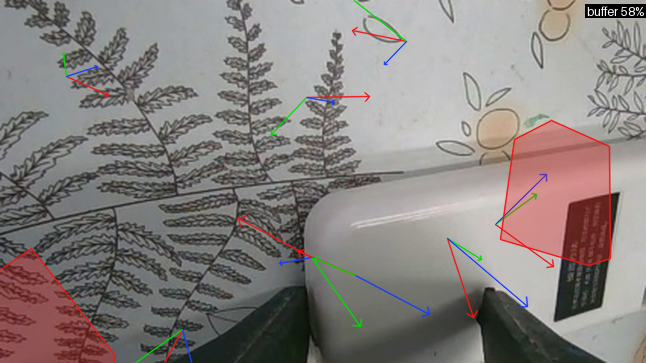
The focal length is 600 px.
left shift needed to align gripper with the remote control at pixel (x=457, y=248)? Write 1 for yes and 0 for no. 0
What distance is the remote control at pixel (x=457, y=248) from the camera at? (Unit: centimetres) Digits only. 13.9
